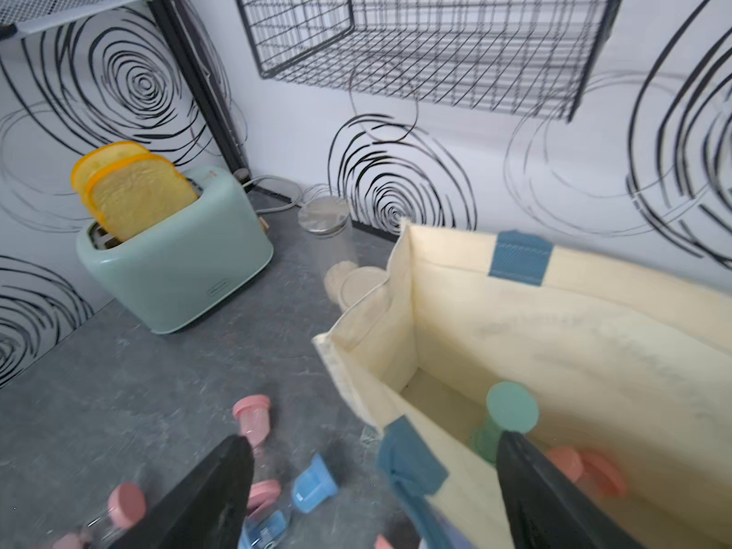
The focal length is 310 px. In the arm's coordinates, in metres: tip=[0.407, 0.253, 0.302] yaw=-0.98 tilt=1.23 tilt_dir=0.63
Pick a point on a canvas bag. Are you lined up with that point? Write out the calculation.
Canvas bag: at (670, 376)
Going straight down, the gripper lands at: (410, 546)
Error right in the image ≈ 0.193 m
Error up in the image ≈ 0.073 m
Image right, in the arm's axes = (cos(yaw), sin(yaw)) = (cos(-0.98), sin(-0.98)) = (0.557, -0.830)
Image up, in the arm's axes = (-sin(yaw), cos(yaw)) = (0.830, 0.557)
Move = error right × image right + error up × image up = 0.193 × (0.557, -0.830) + 0.073 × (0.830, 0.557) = (0.168, -0.120) m
New position = tip + move = (0.407, 0.253) + (0.168, -0.120) = (0.575, 0.133) m
Length of the move = √(0.168² + (-0.120)²) = 0.206 m
Lined up (within 0.02 m)? 0.206 ≥ 0.02, so no
